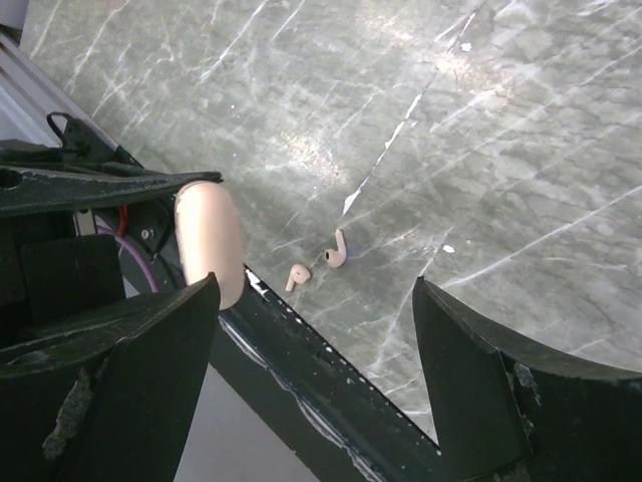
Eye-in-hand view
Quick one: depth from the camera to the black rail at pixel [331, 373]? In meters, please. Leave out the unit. 0.353
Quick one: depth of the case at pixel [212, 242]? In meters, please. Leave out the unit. 0.149
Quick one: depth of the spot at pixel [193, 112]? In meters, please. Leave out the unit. 0.392
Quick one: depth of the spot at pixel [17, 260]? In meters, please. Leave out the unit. 0.175
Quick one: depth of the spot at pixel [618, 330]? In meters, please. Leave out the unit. 0.252
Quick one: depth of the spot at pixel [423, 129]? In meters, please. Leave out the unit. 0.292
